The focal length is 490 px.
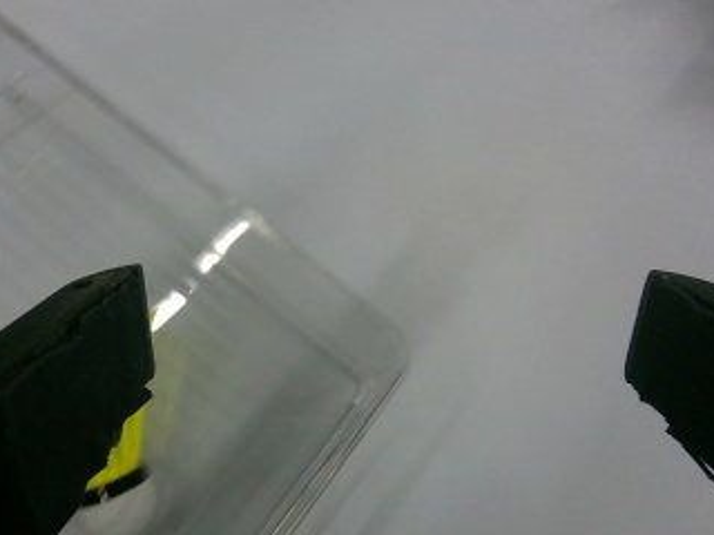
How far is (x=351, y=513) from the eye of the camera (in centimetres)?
20.5

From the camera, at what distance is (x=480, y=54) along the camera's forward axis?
300 mm

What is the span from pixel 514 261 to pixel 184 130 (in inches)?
7.42

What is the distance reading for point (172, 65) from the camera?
270 millimetres

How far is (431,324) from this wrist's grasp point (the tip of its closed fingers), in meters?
0.131

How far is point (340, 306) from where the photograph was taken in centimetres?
23.5

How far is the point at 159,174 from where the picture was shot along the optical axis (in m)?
0.247

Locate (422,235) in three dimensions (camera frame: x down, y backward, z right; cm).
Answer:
(-1.7, -25.3, 3.4)

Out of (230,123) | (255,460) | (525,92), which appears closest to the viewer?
(255,460)

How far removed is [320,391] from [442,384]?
5.8 cm

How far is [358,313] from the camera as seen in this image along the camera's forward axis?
23.5 centimetres

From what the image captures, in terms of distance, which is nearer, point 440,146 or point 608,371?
point 608,371

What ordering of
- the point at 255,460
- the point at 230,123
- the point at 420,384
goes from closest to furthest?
the point at 255,460 → the point at 420,384 → the point at 230,123

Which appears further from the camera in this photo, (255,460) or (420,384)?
(420,384)

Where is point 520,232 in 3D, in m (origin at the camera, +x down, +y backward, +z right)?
(-0.018, -0.260, 0.087)

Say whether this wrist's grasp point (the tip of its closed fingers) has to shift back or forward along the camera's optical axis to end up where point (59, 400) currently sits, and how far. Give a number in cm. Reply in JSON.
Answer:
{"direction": "back", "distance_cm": 4.9}

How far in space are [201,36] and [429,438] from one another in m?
0.253

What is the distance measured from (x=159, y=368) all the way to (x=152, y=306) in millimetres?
30

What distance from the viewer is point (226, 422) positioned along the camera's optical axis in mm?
210

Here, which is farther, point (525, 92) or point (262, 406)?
point (525, 92)

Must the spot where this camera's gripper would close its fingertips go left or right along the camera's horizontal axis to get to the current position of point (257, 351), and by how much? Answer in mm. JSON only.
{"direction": "left", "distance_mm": 53}

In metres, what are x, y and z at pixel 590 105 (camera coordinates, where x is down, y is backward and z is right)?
(-0.098, -0.296, 0.141)

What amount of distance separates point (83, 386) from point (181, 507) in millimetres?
158

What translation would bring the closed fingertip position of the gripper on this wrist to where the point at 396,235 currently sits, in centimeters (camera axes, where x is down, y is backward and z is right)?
(-1.9, -13.9, 1.3)

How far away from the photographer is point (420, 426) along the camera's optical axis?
8.68 inches

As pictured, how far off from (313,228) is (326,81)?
94mm

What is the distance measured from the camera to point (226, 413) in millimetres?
212
